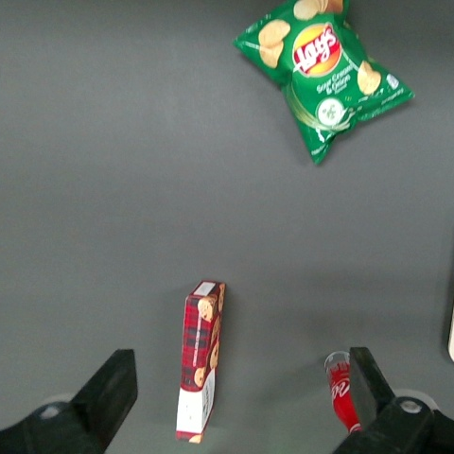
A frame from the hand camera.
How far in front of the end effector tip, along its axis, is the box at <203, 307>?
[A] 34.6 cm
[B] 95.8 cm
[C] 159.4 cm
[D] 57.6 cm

A

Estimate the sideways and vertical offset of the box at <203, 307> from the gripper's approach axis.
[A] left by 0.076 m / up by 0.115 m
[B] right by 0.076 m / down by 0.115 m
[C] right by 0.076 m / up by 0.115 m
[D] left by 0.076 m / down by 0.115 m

D

